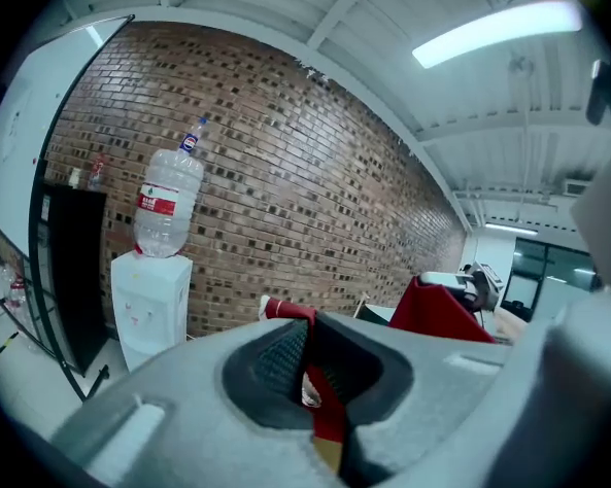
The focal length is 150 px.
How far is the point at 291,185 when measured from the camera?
996 millimetres

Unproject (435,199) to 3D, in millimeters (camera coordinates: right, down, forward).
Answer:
(1955, -675, 1879)

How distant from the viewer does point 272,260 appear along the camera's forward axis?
104.5cm

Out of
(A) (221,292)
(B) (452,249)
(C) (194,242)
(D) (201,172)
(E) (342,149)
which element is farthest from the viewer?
(B) (452,249)

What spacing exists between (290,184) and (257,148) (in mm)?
311

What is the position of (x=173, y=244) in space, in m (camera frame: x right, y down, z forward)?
(-0.586, 0.005, 0.582)

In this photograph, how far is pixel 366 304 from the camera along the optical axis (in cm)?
154.9

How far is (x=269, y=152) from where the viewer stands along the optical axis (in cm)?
89.6

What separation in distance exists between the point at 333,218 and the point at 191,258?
1009 mm

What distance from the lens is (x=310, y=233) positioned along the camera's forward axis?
1120 millimetres

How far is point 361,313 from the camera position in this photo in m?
1.457

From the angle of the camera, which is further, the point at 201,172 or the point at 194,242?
the point at 194,242

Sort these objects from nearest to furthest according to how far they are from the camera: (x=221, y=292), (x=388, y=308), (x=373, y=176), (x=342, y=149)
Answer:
(x=221, y=292)
(x=342, y=149)
(x=373, y=176)
(x=388, y=308)

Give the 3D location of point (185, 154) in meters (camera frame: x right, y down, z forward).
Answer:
(-0.502, -0.367, 0.509)

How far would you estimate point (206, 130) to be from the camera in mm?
713

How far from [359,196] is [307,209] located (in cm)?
49.5

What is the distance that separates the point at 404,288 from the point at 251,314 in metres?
1.921

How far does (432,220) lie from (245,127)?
255.7 centimetres

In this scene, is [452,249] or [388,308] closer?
[388,308]

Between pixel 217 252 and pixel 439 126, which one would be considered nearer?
pixel 217 252

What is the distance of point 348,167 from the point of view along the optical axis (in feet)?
3.775

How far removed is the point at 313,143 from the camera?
996 millimetres

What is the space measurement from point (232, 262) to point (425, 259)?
8.247ft
